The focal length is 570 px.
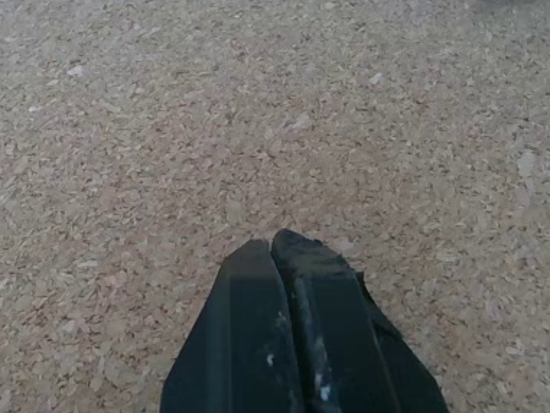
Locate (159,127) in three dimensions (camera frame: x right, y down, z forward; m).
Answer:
(-0.027, -0.018, 0.133)

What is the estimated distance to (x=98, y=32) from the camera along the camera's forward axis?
158 mm

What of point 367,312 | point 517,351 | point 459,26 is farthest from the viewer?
point 459,26

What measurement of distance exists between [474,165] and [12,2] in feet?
0.46

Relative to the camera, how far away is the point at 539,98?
142mm

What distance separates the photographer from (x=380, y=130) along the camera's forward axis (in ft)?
0.44

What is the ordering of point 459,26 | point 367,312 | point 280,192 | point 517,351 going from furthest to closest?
point 459,26
point 280,192
point 517,351
point 367,312

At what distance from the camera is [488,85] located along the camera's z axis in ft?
0.47

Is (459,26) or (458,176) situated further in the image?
(459,26)

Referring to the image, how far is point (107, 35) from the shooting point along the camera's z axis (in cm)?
15.7

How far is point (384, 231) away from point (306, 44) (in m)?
0.07

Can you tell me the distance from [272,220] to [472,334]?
42 millimetres

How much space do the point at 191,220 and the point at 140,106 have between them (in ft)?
0.13

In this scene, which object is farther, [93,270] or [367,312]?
[93,270]

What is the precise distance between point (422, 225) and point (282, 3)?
8.7cm

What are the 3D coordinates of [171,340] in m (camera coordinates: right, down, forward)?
(-0.018, 0.023, 0.098)

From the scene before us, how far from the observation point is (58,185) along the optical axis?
12.0cm

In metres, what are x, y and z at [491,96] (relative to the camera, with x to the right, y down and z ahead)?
(0.052, -0.027, 0.142)

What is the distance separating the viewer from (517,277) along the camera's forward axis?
108 mm

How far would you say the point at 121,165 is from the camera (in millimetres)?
124

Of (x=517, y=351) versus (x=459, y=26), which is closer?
(x=517, y=351)

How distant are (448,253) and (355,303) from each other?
4.1cm

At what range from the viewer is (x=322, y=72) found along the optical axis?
14.7cm
